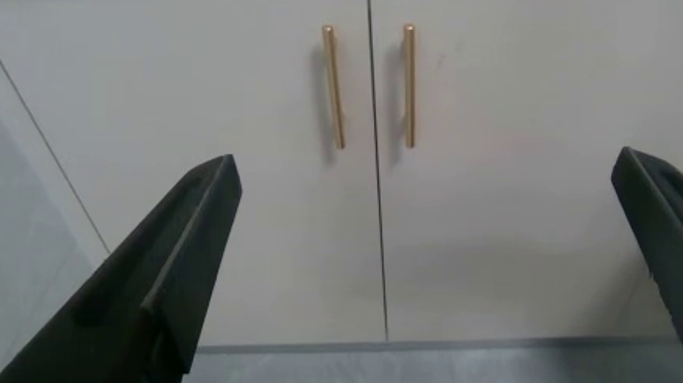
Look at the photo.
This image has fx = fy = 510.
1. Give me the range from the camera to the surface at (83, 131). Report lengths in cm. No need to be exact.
62 cm, roughly.
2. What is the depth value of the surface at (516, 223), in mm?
Roughly 680 mm.
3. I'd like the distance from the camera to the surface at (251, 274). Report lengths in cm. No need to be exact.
It's roughly 78 cm from the lens.
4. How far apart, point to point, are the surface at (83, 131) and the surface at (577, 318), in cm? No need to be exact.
Around 77 cm, point to point.
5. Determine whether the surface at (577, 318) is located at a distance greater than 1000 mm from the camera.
No.
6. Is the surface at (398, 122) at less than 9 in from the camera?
No.
